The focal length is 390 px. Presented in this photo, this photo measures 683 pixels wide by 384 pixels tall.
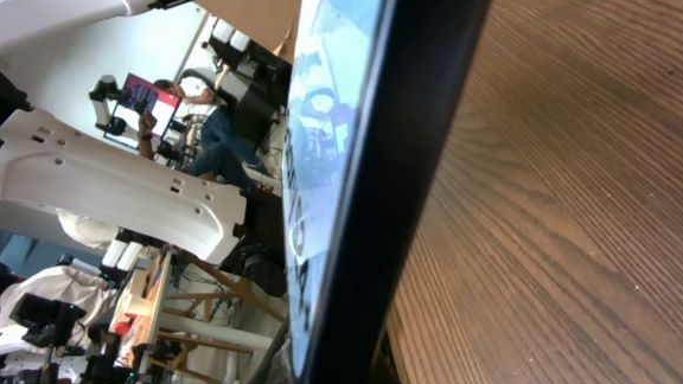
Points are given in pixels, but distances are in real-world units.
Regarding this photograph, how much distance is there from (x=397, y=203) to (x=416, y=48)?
1.8cm

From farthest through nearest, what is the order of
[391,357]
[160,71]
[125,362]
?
[160,71], [125,362], [391,357]

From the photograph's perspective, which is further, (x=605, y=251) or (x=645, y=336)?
(x=605, y=251)

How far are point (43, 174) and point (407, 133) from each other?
33.8cm

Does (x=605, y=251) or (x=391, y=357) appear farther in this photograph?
(x=391, y=357)

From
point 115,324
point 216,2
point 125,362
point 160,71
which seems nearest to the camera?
point 216,2

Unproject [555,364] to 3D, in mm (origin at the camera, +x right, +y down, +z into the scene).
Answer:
(140, 113, 254)

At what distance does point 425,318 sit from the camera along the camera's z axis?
0.358 meters

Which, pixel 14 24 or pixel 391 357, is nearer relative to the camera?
pixel 14 24

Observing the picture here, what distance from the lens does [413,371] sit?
1.135 feet

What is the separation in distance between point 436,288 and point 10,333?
131.6 centimetres

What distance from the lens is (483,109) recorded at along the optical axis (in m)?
0.398

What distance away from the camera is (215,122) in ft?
11.344

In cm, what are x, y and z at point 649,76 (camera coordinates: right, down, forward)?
(22.0, -8.3, 27.3)

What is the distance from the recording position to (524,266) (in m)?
0.298

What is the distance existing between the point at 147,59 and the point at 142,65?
0.073 m

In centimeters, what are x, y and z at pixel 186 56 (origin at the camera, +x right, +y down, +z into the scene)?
(-149.8, -131.6, 366.1)

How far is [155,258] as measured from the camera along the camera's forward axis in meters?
1.953

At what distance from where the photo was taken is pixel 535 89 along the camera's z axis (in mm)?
352

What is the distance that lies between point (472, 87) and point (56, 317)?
117.3 cm

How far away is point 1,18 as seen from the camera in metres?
0.203

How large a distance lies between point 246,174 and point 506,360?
251.4 centimetres

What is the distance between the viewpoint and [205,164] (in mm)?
2582
